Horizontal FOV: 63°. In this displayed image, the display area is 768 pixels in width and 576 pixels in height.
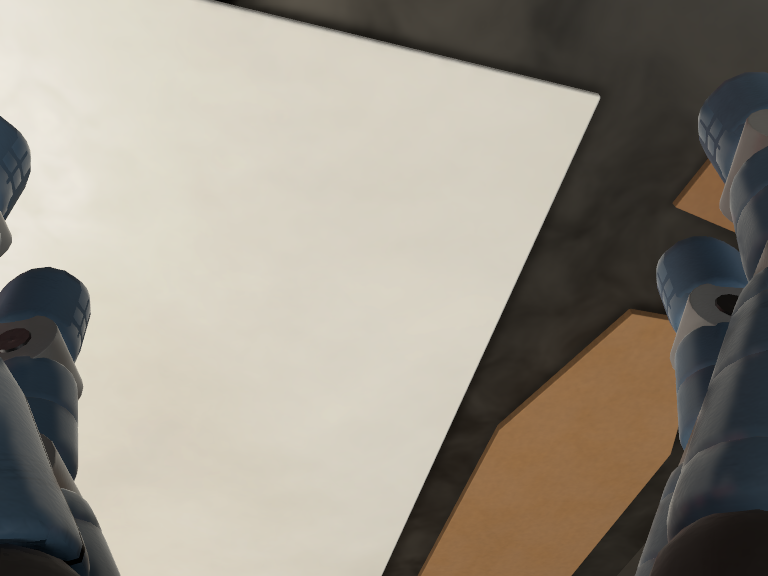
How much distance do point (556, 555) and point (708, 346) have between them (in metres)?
0.60

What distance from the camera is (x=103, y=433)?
1.664 feet

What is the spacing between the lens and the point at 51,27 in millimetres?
320

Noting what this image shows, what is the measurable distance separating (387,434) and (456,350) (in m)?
0.11

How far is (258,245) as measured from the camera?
0.40 metres

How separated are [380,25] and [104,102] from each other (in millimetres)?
157

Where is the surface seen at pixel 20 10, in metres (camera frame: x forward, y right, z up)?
(0.315, -0.182, 0.139)

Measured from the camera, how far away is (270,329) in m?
0.45

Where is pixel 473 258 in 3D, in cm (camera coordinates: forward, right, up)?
(41.6, 5.9, 2.0)

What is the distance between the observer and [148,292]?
42.3 centimetres

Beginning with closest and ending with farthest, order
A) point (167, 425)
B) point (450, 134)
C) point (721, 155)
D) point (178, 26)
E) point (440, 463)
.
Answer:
point (721, 155)
point (178, 26)
point (450, 134)
point (167, 425)
point (440, 463)

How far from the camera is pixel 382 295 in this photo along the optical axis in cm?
43.2

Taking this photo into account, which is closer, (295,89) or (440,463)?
(295,89)

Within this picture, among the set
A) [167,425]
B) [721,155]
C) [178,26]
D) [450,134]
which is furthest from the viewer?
[167,425]

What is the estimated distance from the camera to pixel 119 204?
15.06 inches

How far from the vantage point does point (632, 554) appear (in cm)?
66.5

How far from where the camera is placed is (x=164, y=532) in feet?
1.95

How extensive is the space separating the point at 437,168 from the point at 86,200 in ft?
0.70

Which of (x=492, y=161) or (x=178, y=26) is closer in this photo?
(x=178, y=26)

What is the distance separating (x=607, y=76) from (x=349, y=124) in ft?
0.49

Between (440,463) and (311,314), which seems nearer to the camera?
(311,314)

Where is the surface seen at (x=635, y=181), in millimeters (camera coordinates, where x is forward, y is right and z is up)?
(395, 158, 67)

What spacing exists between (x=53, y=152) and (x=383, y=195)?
0.19 meters
